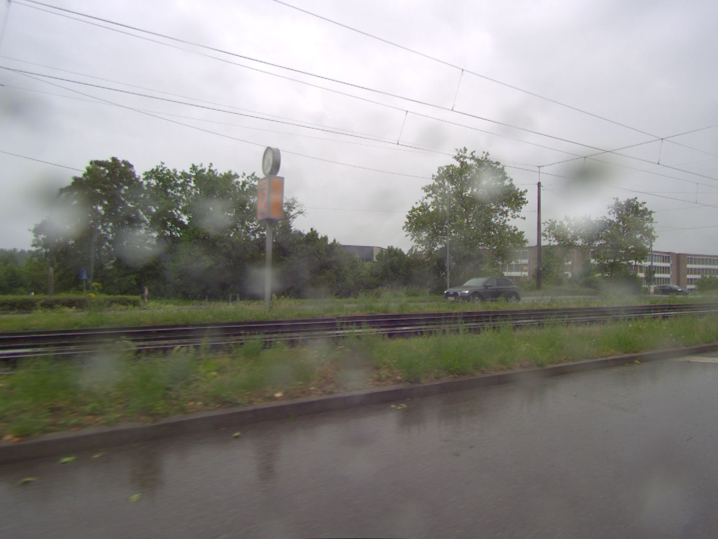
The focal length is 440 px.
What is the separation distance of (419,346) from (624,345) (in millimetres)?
4251

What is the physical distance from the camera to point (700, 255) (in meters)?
16.6

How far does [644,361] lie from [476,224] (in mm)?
34023

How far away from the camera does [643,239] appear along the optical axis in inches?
2119

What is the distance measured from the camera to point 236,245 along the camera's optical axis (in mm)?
36852

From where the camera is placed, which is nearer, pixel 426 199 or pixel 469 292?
pixel 469 292

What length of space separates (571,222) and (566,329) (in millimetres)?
43281

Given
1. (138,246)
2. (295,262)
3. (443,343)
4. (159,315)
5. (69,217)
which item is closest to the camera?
(443,343)

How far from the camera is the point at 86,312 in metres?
12.1

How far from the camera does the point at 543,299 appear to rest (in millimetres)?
22362

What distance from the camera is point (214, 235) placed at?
35.3m

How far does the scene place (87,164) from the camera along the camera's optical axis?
38045 millimetres

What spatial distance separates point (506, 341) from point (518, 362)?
1019 mm

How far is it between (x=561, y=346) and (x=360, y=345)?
12.3ft

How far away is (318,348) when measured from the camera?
6905 millimetres

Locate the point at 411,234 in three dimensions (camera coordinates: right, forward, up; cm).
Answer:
(548, 4651, 357)

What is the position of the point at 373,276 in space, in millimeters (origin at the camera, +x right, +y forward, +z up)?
(1428, 44304, -710)

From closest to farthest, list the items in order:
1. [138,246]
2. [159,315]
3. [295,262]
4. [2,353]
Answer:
[2,353] → [159,315] → [138,246] → [295,262]

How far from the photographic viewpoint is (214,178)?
3931cm

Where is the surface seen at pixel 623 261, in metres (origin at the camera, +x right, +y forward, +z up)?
(32.34, 54.20, 0.98)

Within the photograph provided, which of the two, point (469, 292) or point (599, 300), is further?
point (599, 300)

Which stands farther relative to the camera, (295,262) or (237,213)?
(295,262)

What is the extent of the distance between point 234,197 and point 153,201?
6932 mm
